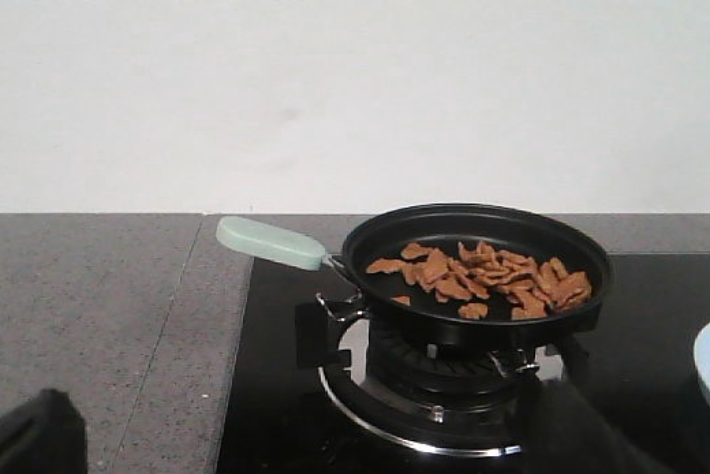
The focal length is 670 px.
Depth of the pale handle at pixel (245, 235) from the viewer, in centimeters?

It's 37.9 centimeters away.

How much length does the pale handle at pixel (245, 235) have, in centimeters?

Estimated 6.4 centimeters.

